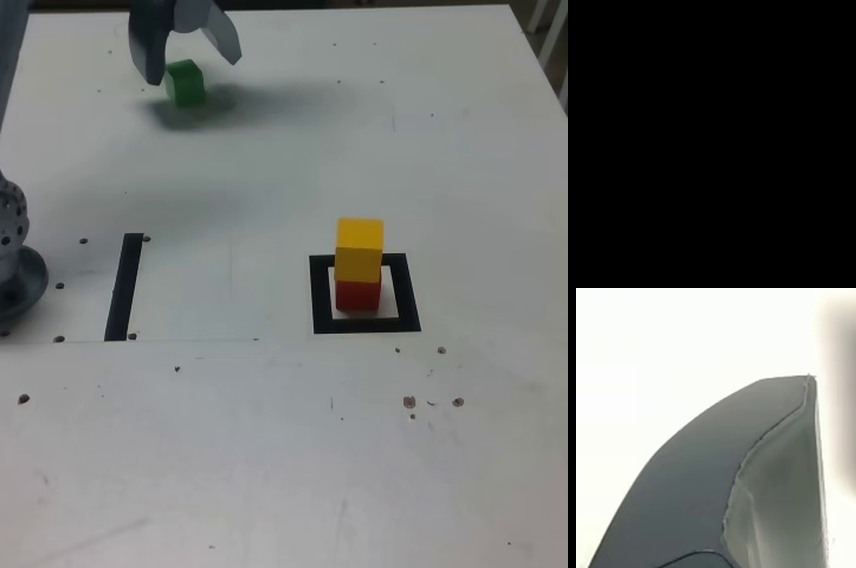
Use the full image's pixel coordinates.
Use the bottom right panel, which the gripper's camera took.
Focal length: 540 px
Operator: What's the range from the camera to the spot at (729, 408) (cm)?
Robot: 11 cm
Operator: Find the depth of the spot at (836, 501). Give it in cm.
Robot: 22 cm
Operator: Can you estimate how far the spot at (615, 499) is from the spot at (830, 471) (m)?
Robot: 0.14 m
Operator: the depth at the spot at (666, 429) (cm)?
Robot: 25 cm
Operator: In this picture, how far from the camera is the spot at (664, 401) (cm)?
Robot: 24 cm
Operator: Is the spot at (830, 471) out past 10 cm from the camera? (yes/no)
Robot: yes
